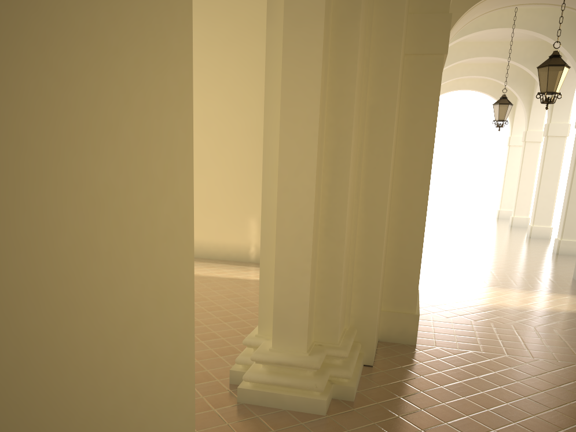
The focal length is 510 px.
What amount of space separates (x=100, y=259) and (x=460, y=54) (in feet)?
66.6

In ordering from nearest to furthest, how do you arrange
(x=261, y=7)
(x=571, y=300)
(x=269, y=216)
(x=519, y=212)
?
(x=269, y=216) → (x=571, y=300) → (x=261, y=7) → (x=519, y=212)

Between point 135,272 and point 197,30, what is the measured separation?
12.0 metres

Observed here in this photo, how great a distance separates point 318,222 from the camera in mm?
4925

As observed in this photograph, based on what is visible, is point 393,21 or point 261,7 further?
point 261,7

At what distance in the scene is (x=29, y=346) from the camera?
355 mm

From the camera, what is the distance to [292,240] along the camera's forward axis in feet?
15.5

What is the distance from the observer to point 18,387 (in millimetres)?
343

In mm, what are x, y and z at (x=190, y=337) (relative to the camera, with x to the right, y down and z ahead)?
(-124, 154, 630)

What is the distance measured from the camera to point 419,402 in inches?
192

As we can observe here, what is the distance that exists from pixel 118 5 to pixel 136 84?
0.21ft

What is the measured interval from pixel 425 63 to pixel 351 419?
4.22 meters

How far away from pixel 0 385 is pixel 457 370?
20.0ft

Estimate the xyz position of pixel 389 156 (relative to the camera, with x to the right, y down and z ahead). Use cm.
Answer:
(107, -62, 555)

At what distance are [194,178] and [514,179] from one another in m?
19.3

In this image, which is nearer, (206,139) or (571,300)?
(571,300)

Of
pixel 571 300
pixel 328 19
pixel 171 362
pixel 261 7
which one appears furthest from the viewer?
pixel 261 7

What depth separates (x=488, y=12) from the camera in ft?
37.7

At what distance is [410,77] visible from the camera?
21.0 ft

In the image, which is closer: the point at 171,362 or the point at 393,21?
the point at 171,362

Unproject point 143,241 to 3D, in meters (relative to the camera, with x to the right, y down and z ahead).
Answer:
(-0.14, 0.03, 0.51)

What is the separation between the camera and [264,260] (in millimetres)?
5174

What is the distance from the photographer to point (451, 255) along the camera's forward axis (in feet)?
46.0
